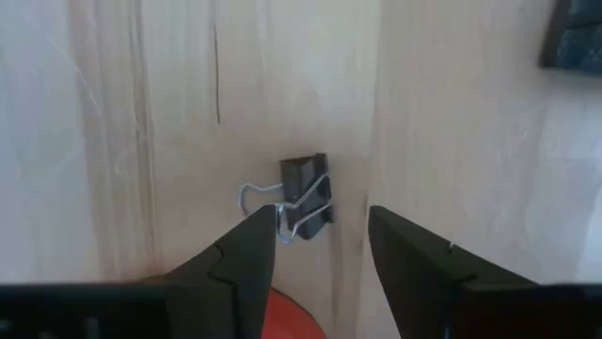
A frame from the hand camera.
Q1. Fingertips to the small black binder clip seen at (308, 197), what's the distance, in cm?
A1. 2.7

